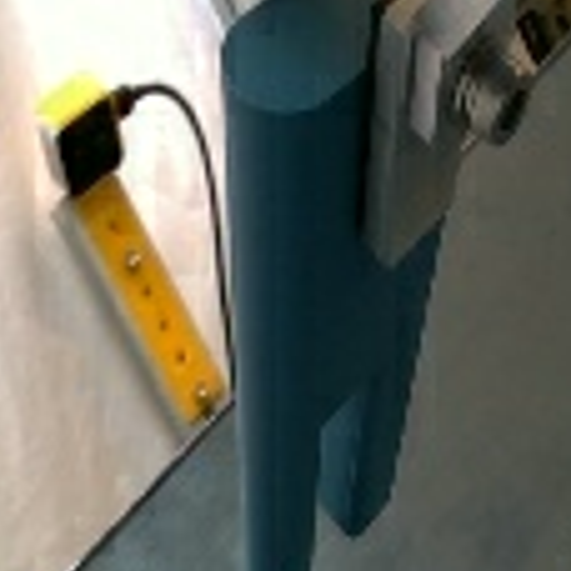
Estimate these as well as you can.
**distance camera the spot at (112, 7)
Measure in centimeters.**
56.9 centimeters

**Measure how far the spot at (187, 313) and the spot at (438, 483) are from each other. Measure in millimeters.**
191 millimeters

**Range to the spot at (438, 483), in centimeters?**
43.8 centimeters

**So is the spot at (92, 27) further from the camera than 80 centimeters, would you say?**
Nope

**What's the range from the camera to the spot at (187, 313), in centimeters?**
53.1 centimeters

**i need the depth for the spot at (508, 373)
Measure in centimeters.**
47.6 centimeters

